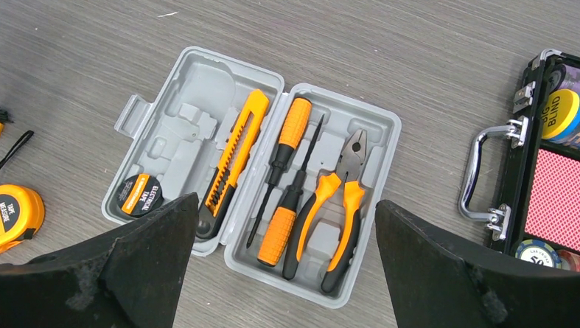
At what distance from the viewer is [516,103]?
0.339 metres

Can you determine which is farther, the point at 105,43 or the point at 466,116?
the point at 105,43

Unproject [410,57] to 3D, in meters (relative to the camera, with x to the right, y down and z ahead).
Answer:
(0.140, -0.124, 0.371)

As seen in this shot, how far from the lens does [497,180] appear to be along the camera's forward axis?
0.331m

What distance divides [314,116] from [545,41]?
29.6cm

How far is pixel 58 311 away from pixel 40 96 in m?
0.400

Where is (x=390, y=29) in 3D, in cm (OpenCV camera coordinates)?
(12.0, -16.1, 38.1)

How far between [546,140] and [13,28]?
2.002 ft

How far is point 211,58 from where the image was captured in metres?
0.351

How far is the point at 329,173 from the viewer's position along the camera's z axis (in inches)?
12.57

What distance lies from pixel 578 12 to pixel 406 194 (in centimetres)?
31.9

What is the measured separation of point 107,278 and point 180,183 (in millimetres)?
246

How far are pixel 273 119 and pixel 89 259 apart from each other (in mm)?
264

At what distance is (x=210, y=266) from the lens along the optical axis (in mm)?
312

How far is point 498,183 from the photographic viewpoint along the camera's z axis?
330mm

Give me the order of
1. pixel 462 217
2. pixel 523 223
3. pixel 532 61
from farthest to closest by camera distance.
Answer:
pixel 532 61
pixel 462 217
pixel 523 223

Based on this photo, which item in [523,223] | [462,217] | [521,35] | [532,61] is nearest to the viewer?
[523,223]

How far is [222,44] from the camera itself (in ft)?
1.240

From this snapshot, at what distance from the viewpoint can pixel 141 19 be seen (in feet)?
1.275

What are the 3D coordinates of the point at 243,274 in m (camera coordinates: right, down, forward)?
(-0.042, 0.100, 0.287)

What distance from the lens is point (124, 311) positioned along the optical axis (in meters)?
0.085

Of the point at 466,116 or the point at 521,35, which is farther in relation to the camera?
the point at 521,35
